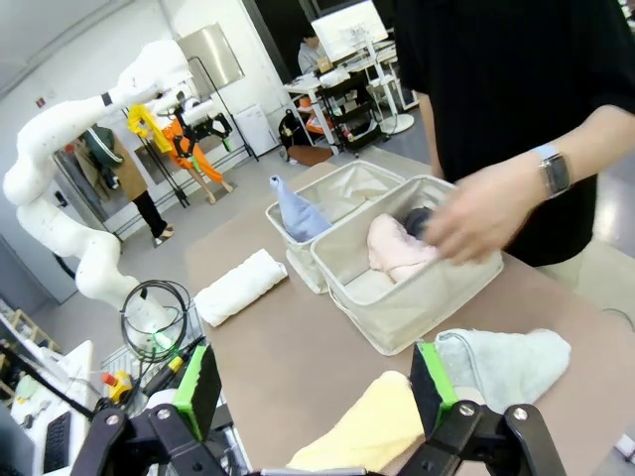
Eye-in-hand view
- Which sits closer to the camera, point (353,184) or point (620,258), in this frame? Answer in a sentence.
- Of the two, point (353,184) and point (620,258), the one nearest the camera is point (353,184).
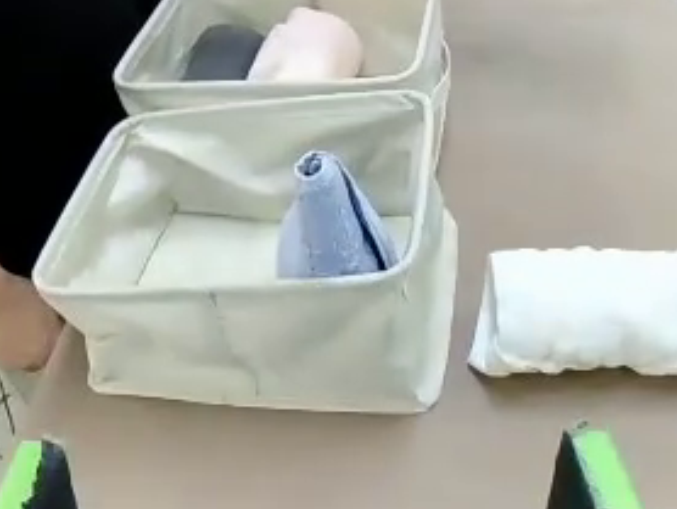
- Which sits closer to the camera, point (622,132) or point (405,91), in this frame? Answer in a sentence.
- Of the two, point (622,132) and point (405,91), the one nearest the camera is point (405,91).
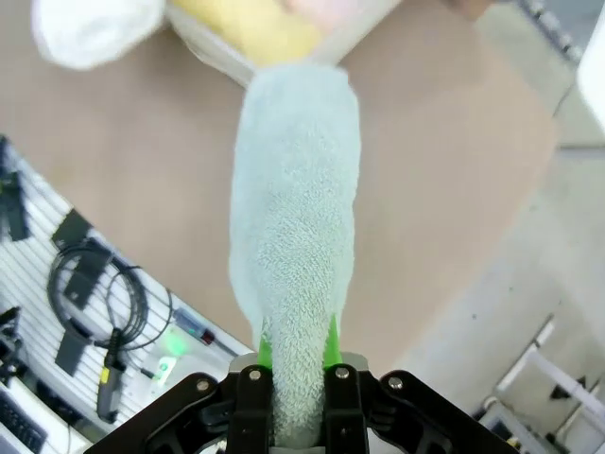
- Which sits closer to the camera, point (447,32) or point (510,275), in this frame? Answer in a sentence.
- Of the two, point (447,32) and point (510,275), the one nearest the camera is point (447,32).
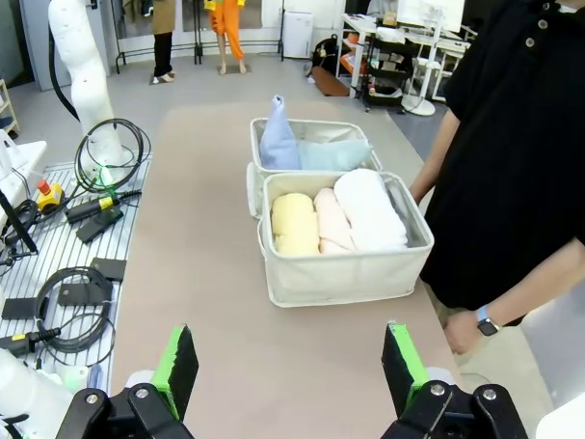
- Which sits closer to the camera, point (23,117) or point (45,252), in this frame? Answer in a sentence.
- Of the two, point (23,117) and point (45,252), the one nearest the camera is point (45,252).
